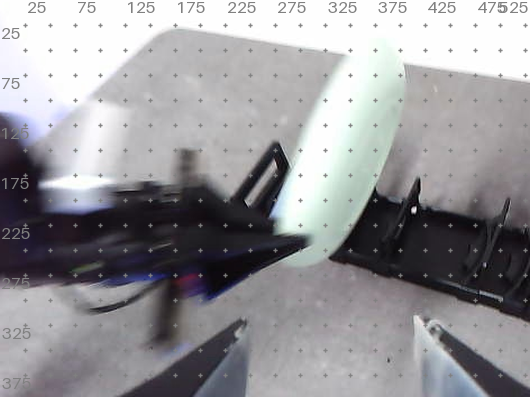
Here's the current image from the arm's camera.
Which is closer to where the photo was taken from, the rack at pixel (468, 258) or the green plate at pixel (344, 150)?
green plate

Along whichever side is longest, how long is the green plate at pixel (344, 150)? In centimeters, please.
21.3

